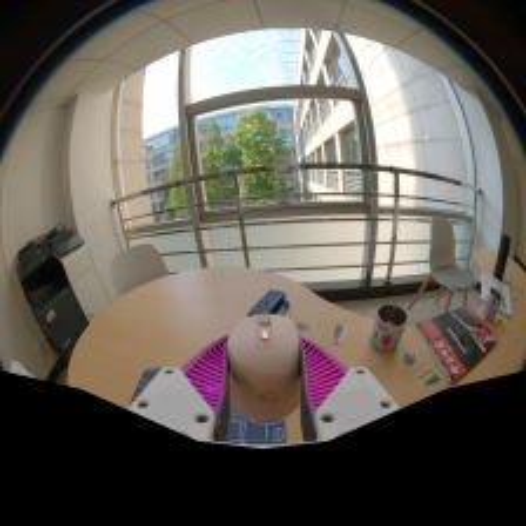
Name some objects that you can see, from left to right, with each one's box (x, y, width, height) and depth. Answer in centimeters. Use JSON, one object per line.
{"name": "white chair", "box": [110, 244, 59, 52], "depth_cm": 107.0}
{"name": "dark blue case", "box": [249, 289, 35, 28], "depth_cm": 53.3}
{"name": "small sticker", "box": [294, 319, 21, 17], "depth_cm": 47.4}
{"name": "small sticker", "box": [333, 324, 15, 21], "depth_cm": 43.4}
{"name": "metal tin can", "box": [369, 305, 40, 50], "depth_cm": 37.0}
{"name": "small sticker", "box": [399, 352, 21, 14], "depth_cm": 30.9}

